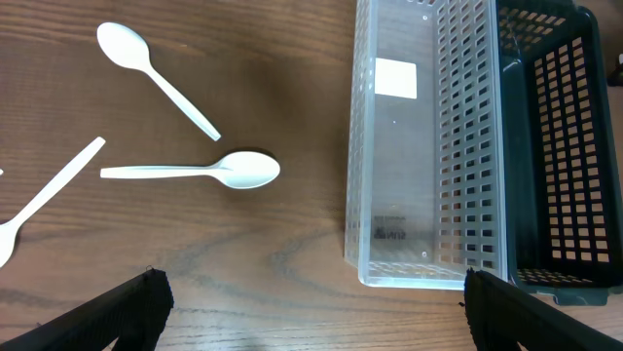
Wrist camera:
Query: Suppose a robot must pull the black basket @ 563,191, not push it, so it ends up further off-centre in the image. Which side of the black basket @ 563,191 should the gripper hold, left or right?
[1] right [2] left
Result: 1
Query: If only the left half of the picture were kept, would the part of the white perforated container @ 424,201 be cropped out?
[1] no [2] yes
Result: 2
